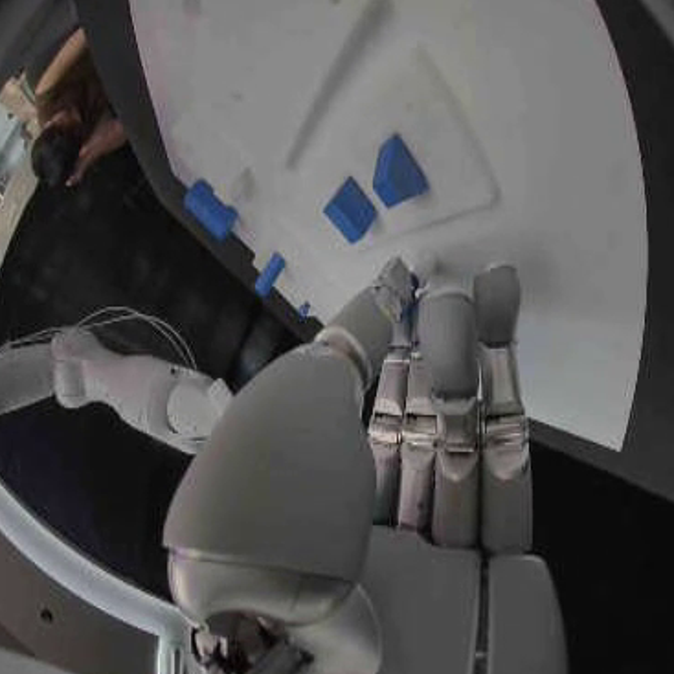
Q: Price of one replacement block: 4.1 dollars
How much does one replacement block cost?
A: 4.1 dollars
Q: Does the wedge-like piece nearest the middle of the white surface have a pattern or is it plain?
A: Plain, with no visible pattern
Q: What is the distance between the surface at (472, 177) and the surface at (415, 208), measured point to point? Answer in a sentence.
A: The Euclidean distance from the surface at (472, 177) to the surface at (415, 208) measures 3.1 cm.
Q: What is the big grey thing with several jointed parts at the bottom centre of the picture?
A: It is a robotic hand with jointed fingers.
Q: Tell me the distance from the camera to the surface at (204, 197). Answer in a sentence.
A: The surface at (204, 197) appears at a camera distance of 24.4 cm.
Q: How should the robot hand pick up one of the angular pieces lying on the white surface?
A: Pinch it gently by opposite sides
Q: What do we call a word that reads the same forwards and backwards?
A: It is called a palindrome.
